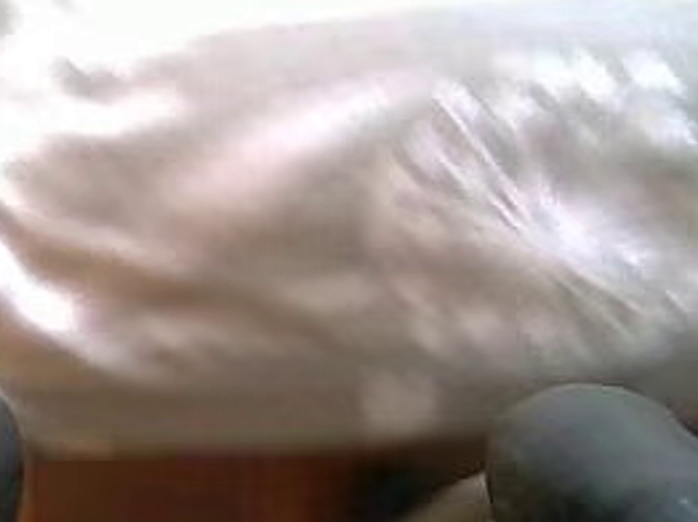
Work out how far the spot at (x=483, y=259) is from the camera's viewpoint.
Approximately 24.9 centimetres.
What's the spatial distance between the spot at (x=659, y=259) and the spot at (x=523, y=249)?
Approximately 3.0 centimetres.
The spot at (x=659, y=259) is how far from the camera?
Approximately 25.1 centimetres.
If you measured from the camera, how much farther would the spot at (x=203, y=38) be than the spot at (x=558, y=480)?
Approximately 14.7 centimetres.
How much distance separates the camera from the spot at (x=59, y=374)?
Approximately 26.3 centimetres.
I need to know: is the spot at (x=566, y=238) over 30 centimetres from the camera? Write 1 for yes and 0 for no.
0
